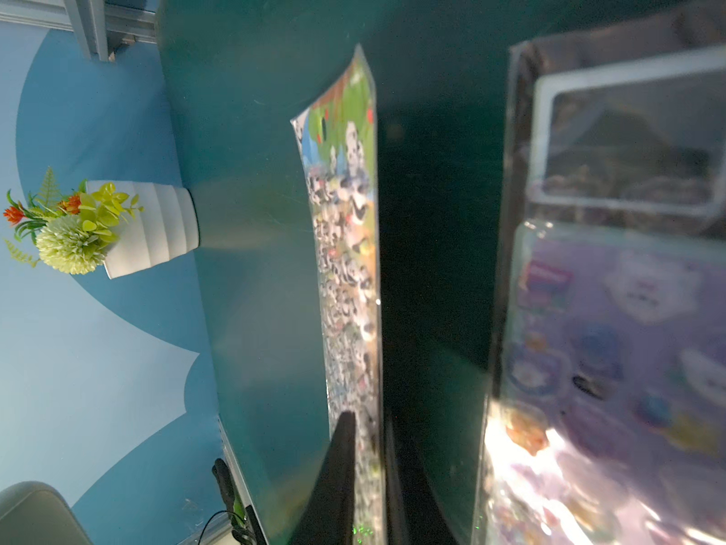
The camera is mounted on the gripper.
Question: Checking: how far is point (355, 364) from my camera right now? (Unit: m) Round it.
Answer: 0.11 m

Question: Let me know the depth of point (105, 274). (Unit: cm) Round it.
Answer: 51 cm

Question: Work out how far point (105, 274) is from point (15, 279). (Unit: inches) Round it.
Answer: 4 in

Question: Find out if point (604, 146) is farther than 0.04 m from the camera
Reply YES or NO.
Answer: YES

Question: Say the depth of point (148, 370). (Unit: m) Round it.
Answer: 0.60 m

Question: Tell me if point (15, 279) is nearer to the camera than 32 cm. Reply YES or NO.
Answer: NO

